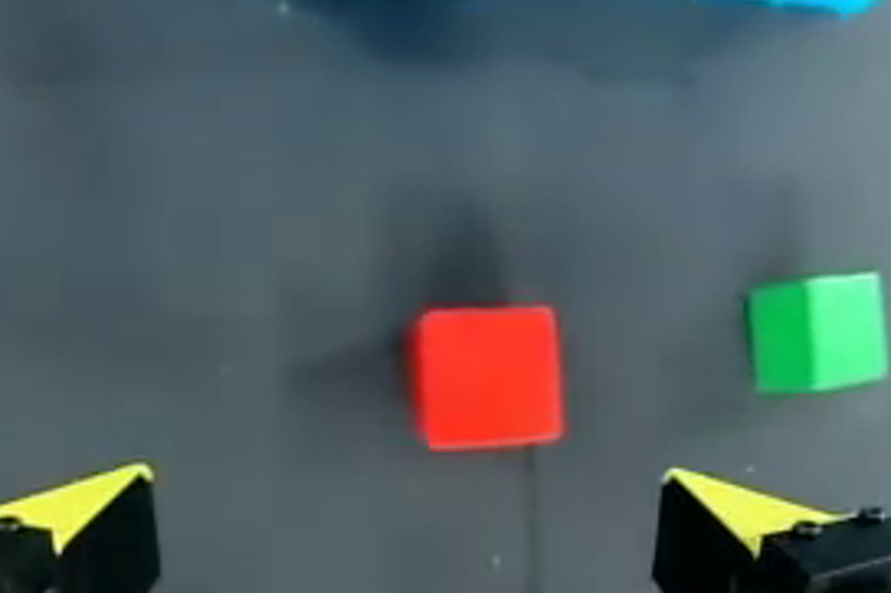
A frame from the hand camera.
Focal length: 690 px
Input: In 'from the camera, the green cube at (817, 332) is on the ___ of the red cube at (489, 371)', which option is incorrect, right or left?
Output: Left
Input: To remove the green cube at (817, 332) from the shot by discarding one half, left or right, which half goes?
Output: Right
